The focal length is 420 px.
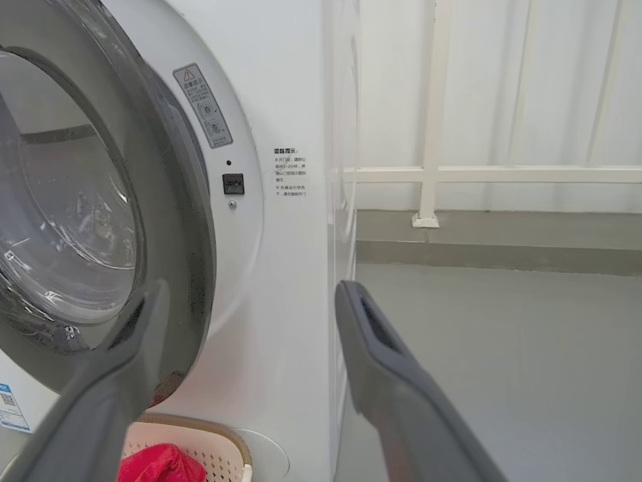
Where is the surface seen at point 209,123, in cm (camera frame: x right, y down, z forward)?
(-11.3, -11.9, 41.7)

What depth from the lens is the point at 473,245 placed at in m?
1.291

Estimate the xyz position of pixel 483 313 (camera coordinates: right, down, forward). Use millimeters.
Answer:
(380, 176, 1094)

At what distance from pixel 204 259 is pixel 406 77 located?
1.138 meters

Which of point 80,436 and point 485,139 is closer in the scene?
point 80,436

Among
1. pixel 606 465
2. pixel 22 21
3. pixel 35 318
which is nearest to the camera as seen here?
pixel 22 21

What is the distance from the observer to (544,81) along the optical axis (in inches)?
51.91

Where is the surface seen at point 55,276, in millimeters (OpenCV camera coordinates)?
(-369, 49, 530)

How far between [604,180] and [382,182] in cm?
59.3

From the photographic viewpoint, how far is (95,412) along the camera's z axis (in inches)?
2.58

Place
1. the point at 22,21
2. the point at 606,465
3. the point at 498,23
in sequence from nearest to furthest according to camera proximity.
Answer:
1. the point at 22,21
2. the point at 606,465
3. the point at 498,23

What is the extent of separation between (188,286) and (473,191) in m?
1.286

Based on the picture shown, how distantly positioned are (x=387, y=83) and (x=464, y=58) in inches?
8.57

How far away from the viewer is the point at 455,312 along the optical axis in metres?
1.101

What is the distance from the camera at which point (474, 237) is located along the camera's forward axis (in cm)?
133.0

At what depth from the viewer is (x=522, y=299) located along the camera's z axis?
115.4cm

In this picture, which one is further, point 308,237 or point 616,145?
point 616,145

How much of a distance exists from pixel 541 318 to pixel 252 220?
0.871m

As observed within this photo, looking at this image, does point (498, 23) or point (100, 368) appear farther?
point (498, 23)

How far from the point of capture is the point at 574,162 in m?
1.386

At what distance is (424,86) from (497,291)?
620mm

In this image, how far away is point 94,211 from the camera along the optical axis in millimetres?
509

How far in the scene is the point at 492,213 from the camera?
150.6 centimetres
